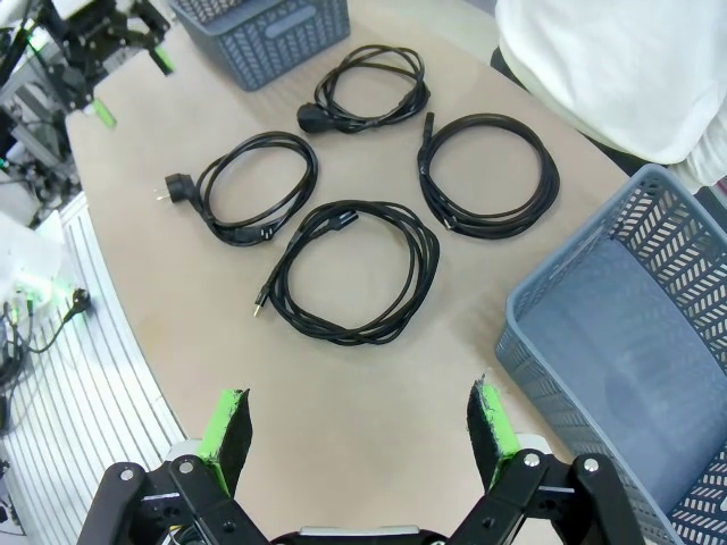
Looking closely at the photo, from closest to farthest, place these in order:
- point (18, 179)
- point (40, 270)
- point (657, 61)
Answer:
point (657, 61), point (40, 270), point (18, 179)

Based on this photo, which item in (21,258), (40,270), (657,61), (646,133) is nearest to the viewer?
(657,61)

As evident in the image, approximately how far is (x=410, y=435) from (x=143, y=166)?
527 mm

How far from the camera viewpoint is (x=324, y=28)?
540mm

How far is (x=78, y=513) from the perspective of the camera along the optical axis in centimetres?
51.0

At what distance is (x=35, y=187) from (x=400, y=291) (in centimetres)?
230.1

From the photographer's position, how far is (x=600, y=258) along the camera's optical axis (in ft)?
1.31

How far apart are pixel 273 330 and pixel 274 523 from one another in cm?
20.4

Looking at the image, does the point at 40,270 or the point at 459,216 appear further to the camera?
the point at 40,270

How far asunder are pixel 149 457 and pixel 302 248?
0.42 m

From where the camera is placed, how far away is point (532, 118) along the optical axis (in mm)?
477

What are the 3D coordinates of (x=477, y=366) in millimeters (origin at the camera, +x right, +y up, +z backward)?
(112, -82, -386)

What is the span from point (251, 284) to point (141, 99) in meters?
0.46

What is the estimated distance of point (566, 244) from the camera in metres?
0.29

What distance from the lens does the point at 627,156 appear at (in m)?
0.46

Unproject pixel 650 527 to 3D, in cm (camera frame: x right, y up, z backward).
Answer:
(24.2, -20.6, -23.8)

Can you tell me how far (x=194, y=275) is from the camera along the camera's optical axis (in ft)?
1.53

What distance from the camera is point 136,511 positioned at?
0.249ft

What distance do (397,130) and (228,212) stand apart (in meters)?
0.24

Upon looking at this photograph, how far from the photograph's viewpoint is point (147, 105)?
60.3 centimetres

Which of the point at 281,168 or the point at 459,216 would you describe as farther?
the point at 281,168

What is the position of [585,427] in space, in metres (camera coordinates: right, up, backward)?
(0.165, -0.108, -0.260)
